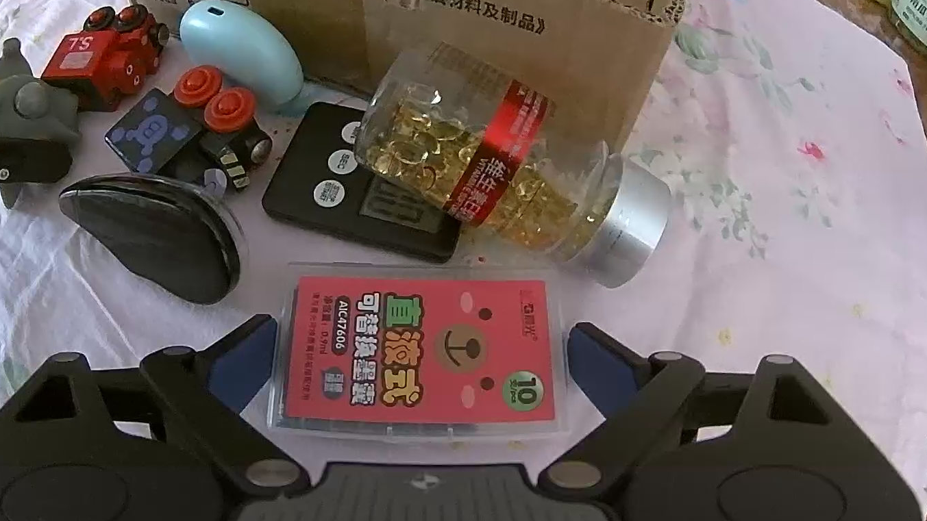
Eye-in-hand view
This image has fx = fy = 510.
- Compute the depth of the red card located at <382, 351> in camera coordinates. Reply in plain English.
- The red card located at <382, 351> appears at a camera distance of 14.3 cm.
